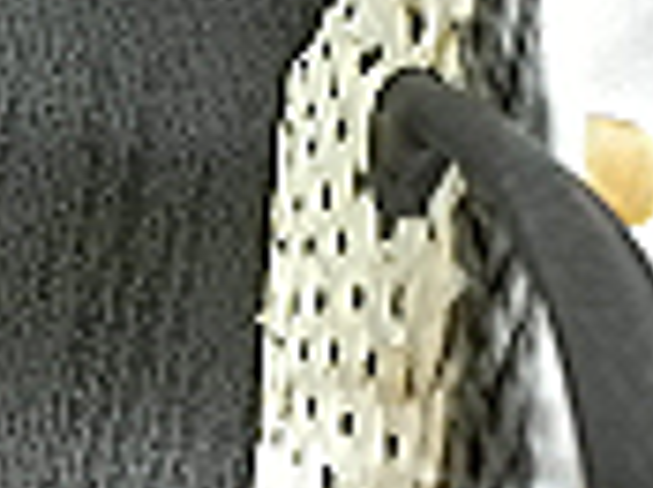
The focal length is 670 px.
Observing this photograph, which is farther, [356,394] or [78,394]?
[78,394]

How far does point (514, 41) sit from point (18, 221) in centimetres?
19.7

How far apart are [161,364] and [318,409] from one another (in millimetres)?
92

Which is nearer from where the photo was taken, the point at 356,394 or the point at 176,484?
the point at 356,394

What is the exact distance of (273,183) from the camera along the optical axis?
0.276 m

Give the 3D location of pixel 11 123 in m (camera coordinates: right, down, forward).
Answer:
(-0.115, -0.044, 0.254)

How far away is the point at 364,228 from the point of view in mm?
165

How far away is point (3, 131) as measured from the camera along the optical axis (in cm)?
25.3

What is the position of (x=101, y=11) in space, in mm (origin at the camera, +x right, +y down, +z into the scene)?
(-86, -90, 266)

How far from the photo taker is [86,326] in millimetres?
253

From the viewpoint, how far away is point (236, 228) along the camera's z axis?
271 mm

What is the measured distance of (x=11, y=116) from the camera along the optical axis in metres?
0.254

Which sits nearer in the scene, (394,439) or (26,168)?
(394,439)

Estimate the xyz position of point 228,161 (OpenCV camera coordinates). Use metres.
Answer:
(-0.038, -0.033, 0.273)

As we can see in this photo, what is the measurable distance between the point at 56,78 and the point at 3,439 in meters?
0.132

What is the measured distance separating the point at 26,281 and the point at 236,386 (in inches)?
3.37

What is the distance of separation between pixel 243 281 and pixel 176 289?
0.085 feet

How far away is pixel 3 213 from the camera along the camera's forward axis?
25.0 centimetres

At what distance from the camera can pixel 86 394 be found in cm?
25.0

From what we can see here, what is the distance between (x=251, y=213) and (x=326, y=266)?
89mm

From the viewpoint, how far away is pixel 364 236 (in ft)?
0.539
